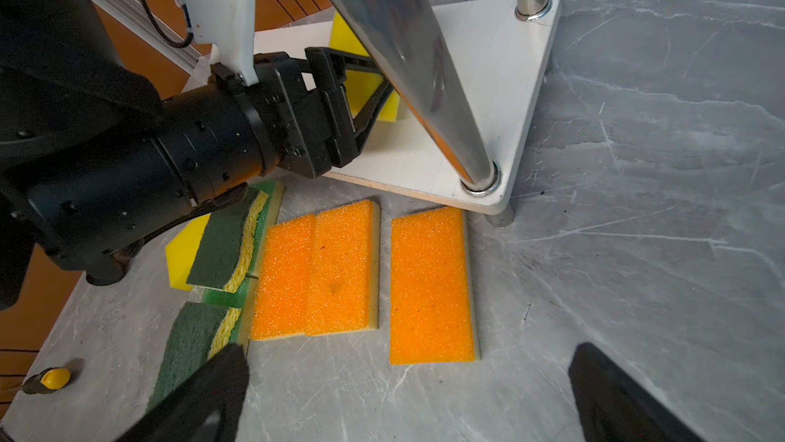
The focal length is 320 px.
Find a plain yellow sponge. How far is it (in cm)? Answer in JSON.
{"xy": [434, 335], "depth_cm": 24.6}
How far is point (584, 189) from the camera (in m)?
0.263
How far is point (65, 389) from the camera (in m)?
0.453
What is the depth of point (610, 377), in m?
0.077
